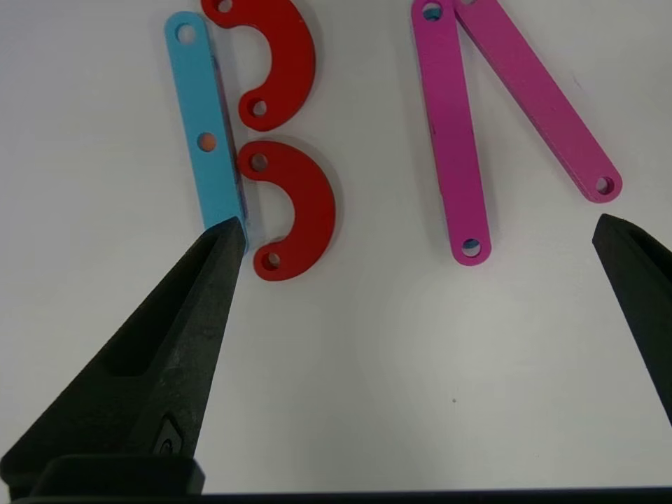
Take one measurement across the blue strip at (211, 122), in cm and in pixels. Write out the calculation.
Real size ≈ 2.2 cm
Endpoints: (184, 128), (228, 119)
Size in pixels = sqrt((228 - 184)^2 + (128 - 119)^2) = 45 px
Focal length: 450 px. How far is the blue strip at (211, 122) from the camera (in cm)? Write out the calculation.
Distance = focal length * real size / size in pixels = 450 * 2.2 / 45 = 22.0 cm
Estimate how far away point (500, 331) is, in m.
0.241
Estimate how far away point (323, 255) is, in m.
0.239
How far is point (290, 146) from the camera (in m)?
0.225
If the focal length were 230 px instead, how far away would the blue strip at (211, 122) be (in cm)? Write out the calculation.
Distance = focal length * real size / size in pixels = 230 * 2.2 / 45 = 11.2 cm
